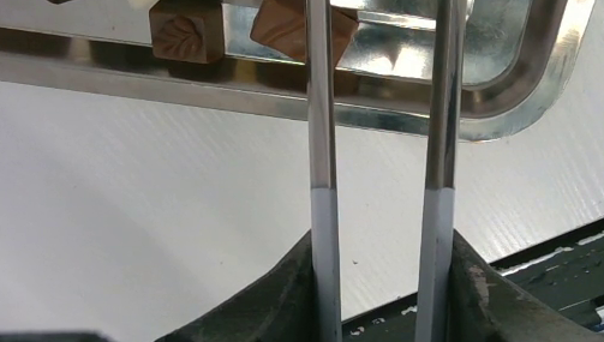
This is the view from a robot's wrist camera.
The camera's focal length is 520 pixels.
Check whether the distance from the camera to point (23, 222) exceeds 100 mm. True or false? True
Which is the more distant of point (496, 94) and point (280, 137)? Point (280, 137)
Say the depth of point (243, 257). Roughly 277 mm
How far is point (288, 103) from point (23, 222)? Roughly 165 mm
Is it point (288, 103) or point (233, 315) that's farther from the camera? Point (288, 103)
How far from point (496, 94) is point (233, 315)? Roughly 150 mm
